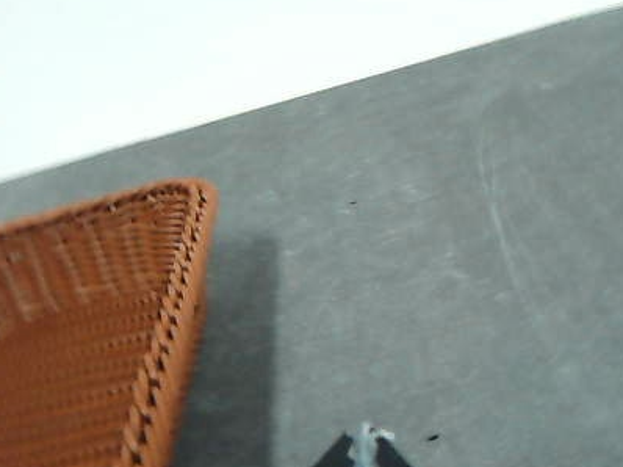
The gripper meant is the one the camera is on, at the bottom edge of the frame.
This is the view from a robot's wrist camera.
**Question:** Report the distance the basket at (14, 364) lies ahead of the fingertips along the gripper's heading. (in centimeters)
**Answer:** 24.3 cm

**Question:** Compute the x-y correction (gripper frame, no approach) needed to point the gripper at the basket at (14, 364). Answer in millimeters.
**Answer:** Left: 197 mm, down: 97 mm

